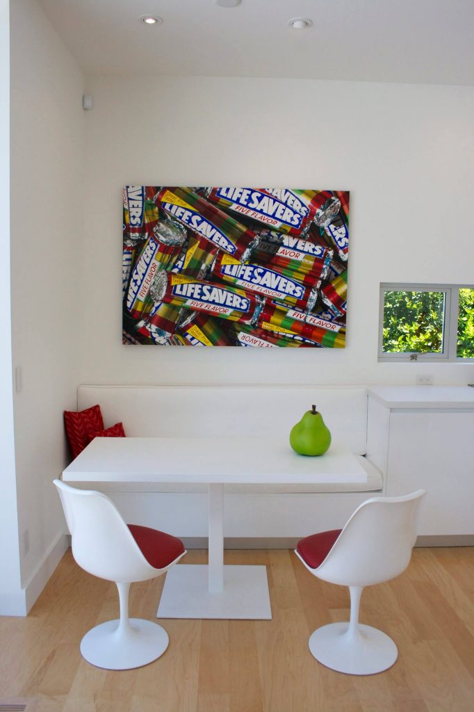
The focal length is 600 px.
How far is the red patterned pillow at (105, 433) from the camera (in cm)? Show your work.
Edge pixels: (89, 435), (124, 430)
Physical size ~ 19.1 cm
Size in pixels = sqrt((124 - 89)**2 + (435 - 430)**2) = 35 px
Depth = focal length * physical size / size in pixels = 600 * 19.1 / 35 = 327.4 cm
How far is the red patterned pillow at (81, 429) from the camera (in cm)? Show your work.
Edge pixels: (73, 411), (73, 460)
Physical size ~ 26.1 cm
Size in pixels = 460 - 411 = 49 px
Depth = focal length * physical size / size in pixels = 600 * 26.1 / 49 = 319.6 cm
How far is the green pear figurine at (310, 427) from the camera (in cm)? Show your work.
Edge pixels: (313, 404), (313, 457)
Physical size ~ 22.0 cm
Size in pixels = 457 - 404 = 53 px
Depth = focal length * physical size / size in pixels = 600 * 22.0 / 53 = 249.1 cm
